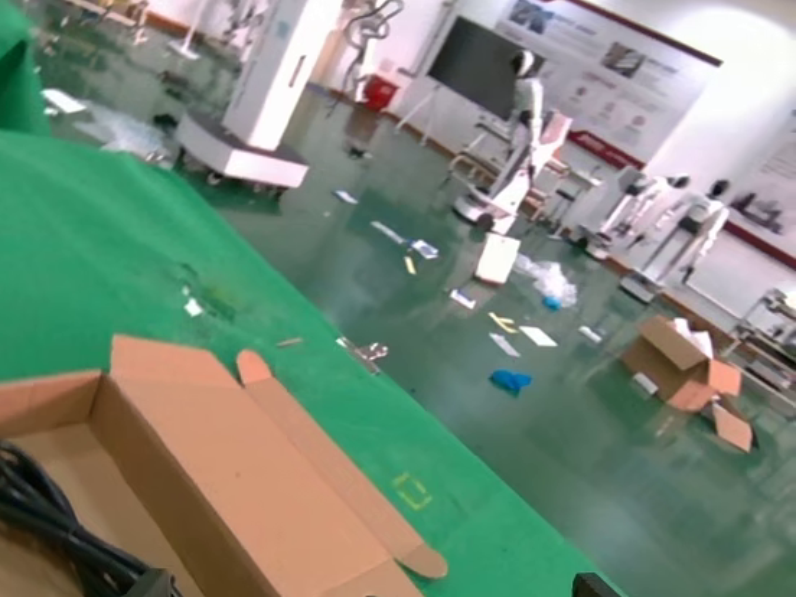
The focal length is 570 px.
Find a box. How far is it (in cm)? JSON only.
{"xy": [688, 379], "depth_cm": 370.3}
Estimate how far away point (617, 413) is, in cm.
335.6
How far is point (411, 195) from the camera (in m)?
5.31
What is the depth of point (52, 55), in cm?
371.7
